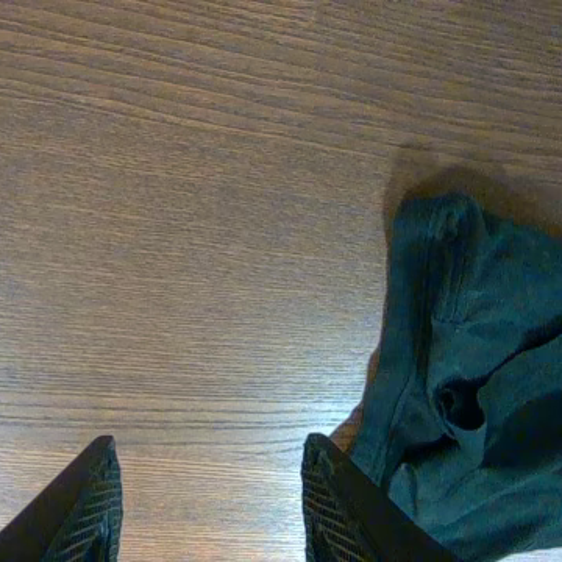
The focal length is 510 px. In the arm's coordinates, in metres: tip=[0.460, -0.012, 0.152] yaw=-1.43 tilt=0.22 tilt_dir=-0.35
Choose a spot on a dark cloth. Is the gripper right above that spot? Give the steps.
Dark cloth: pixel (534, 444)
Going straight down, the gripper lands at: (180, 266)
Gap right in the image ~ 0.195 m
Gap up in the image ~ -0.103 m
Image right, in the arm's axes = (cos(yaw), sin(yaw)) = (cos(-1.43), sin(-1.43)) = (0.140, -0.990)
Image up, in the arm's axes = (-sin(yaw), cos(yaw)) = (0.990, 0.140)
Move = gap right * image right + gap up * image up = 0.195 * (0.140, -0.990) + (-0.103) * (0.990, 0.140) = (-0.075, -0.207) m
New position = tip + move = (0.460, -0.012) + (-0.075, -0.207) = (0.385, -0.219) m
Distance to move = sqrt((-0.075)**2 + (-0.207)**2) = 0.220 m
Lined up (within 0.02 m)? 0.220 >= 0.02, so no
